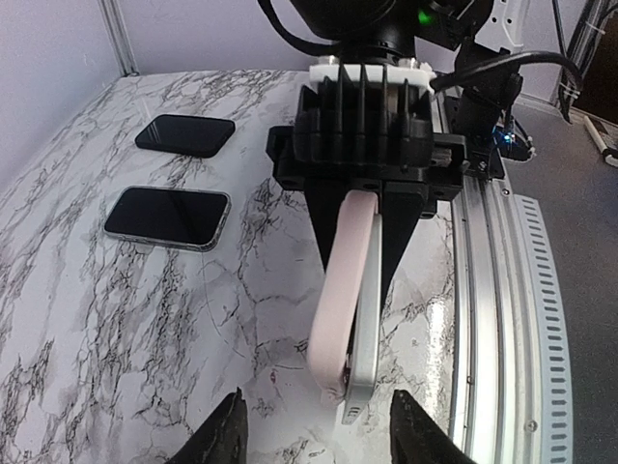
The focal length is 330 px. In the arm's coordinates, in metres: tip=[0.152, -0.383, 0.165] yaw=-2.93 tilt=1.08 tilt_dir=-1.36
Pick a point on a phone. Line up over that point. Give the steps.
Phone: at (185, 219)
Going straight down, the gripper lands at: (318, 434)
Gap right in the picture: about -0.140 m
Gap up in the picture: about 0.205 m
Picture right, in the arm's axes = (cos(yaw), sin(yaw)) = (cos(-2.93), sin(-2.93)) = (-0.978, -0.210)
Picture up, in the arm's axes = (-sin(yaw), cos(yaw)) = (0.210, -0.978)
Move = gap right * picture right + gap up * picture up = -0.140 * (-0.978, -0.210) + 0.205 * (0.210, -0.978) = (0.180, -0.171) m
Goal = tip + move = (0.152, -0.383) + (0.180, -0.171) = (0.332, -0.554) m
Distance to move = sqrt(0.180^2 + (-0.171)^2) = 0.248 m
Lined up already (within 0.02 m)? 0.248 >= 0.02, so no
